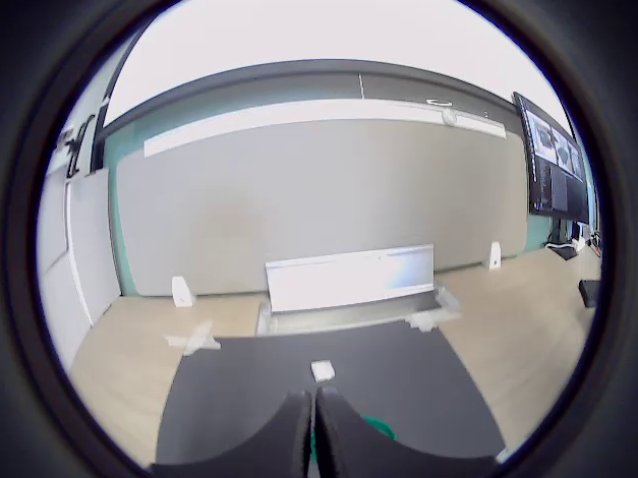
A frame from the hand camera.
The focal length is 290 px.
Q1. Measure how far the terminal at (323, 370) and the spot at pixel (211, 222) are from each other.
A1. 12.7 inches

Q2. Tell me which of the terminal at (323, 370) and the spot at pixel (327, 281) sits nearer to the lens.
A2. The terminal at (323, 370)

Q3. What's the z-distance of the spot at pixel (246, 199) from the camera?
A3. 19.0 inches

